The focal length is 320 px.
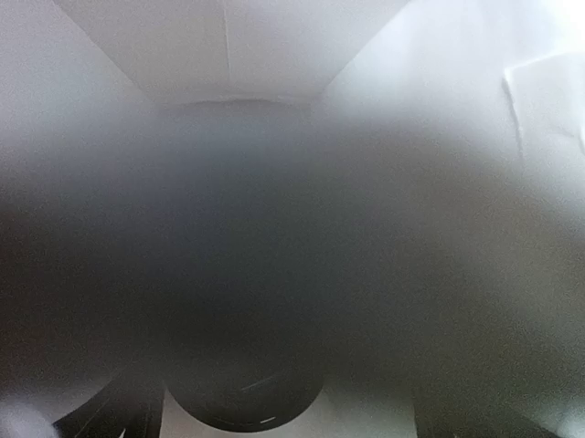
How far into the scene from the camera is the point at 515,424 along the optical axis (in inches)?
1.89
